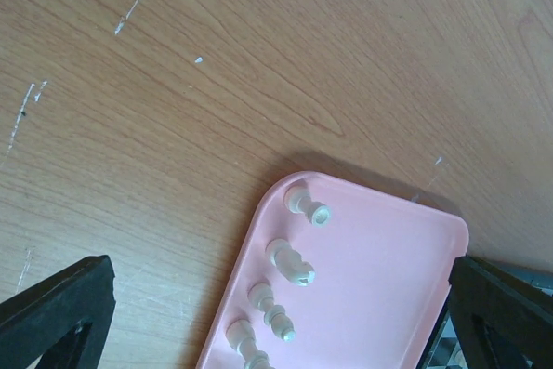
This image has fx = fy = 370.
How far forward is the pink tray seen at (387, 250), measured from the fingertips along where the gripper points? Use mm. Something like 158 millimeters.
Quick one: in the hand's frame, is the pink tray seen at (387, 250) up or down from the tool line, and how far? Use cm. It's 12.6 centimeters down in the gripper's frame.
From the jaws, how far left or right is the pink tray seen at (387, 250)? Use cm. Around 8.5 centimeters right.
